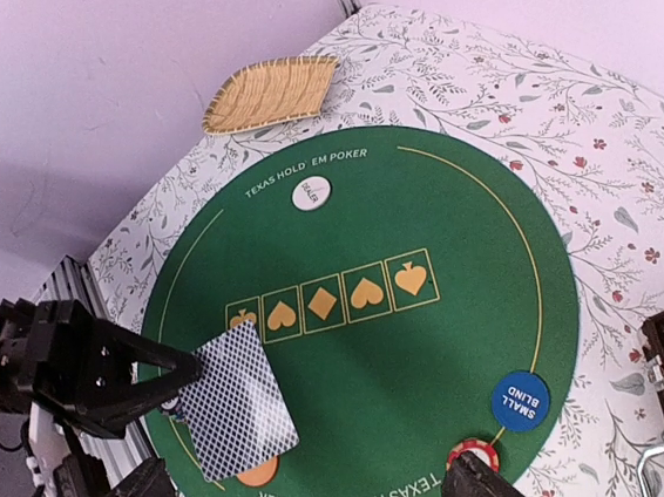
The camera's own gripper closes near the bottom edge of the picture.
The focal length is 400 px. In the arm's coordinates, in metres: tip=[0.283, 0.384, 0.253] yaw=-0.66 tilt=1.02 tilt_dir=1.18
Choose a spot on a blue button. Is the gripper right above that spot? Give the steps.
Blue button: pixel (521, 393)
Where the gripper would land: (427, 473)
Gap right in the image: about 0.084 m
Gap up in the image: about 0.053 m
Image right, in the arm's axes = (cos(yaw), sin(yaw)) = (cos(-0.66), sin(-0.66)) = (0.790, -0.613)
Image up, in the arm's axes = (-sin(yaw), cos(yaw)) = (0.613, 0.790)
Move = gap right * image right + gap up * image up = 0.084 * (0.790, -0.613) + 0.053 * (0.613, 0.790) = (0.099, -0.010) m
New position = tip + move = (0.283, 0.384) + (0.099, -0.010) = (0.382, 0.374) m
Length of the move = sqrt(0.099^2 + (-0.010)^2) = 0.100 m
Lined up (within 0.02 m)? 0.100 >= 0.02, so no
